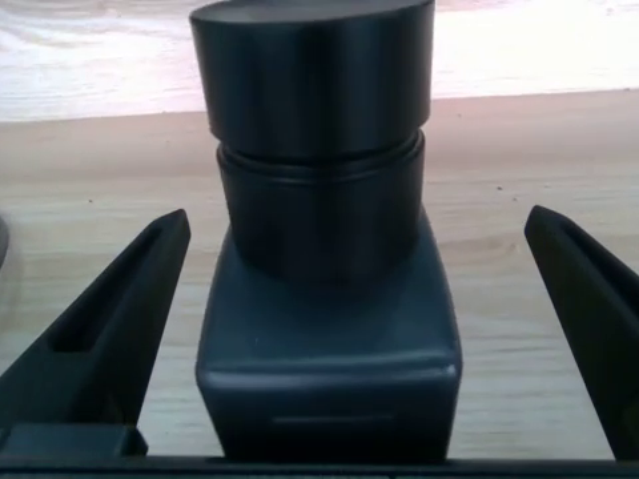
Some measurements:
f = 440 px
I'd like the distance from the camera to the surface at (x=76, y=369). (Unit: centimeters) 7.2 centimeters, roughly.
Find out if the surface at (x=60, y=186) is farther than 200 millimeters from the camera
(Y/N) Y
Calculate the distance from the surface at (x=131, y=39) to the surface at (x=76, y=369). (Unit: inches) Straight line: 15.1 inches.
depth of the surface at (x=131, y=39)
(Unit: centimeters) It's roughly 37.7 centimeters from the lens.
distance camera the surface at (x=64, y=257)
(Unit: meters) The surface at (x=64, y=257) sits about 0.253 meters away.
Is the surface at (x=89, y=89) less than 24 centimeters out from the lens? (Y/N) N
